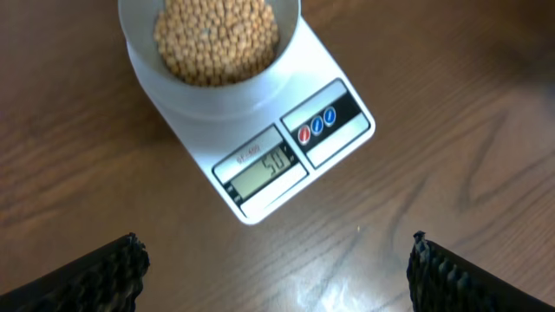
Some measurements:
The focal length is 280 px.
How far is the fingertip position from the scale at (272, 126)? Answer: 160 millimeters from the fingertips.
